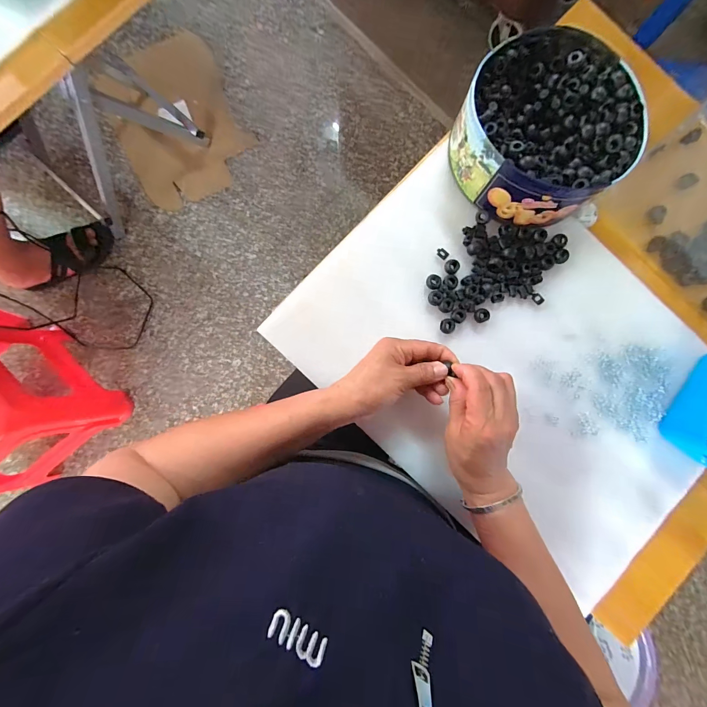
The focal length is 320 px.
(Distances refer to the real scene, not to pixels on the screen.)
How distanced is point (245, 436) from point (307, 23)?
4.059ft

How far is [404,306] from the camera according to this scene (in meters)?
0.39

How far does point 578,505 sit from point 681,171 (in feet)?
1.46

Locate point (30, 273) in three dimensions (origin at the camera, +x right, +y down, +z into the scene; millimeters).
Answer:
(-814, -202, 821)

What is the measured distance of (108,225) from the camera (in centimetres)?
84.2

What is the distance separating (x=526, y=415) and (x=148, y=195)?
3.438 feet

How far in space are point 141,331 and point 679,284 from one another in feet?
3.54

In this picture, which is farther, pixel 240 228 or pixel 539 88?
pixel 240 228

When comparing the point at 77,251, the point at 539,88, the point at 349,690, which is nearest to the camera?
the point at 349,690

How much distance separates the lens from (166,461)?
0.970ft

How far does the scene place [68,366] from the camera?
76.2 cm

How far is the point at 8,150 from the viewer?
865mm

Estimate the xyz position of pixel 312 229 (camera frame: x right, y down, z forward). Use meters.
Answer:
(-0.117, -0.356, 0.935)

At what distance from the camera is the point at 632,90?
0.35 metres

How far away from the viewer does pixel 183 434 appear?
12.31 inches

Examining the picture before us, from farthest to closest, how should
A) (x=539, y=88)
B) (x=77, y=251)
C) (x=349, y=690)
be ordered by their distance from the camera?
(x=77, y=251) > (x=539, y=88) > (x=349, y=690)

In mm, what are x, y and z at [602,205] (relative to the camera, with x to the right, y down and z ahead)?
(316, -187, 411)

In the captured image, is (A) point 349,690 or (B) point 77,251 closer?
(A) point 349,690

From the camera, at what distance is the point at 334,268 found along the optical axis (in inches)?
14.94

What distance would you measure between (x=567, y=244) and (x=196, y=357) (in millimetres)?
846

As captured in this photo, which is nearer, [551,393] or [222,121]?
[551,393]

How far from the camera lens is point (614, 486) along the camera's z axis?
0.39 m

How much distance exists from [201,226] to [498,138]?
815 mm
